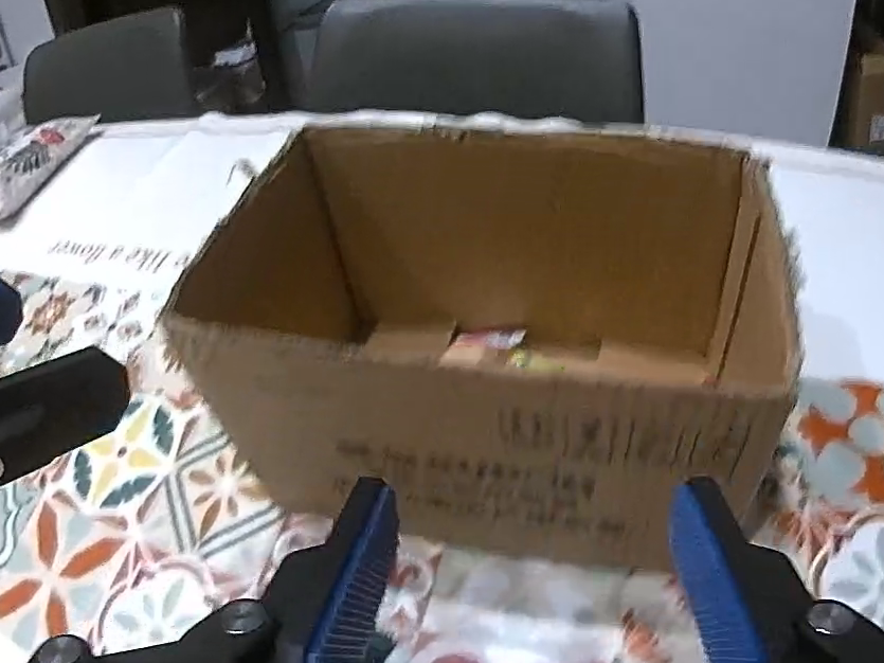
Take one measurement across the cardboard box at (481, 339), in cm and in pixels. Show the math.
True span ≈ 19.8 cm
Opposite edges: (463, 544), (500, 132)
Span in pixels = √((500 - 463)² + (544 - 132)²) = 414 px
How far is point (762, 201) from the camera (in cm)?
26.4
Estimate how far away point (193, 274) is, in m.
0.241
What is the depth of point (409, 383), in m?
0.211
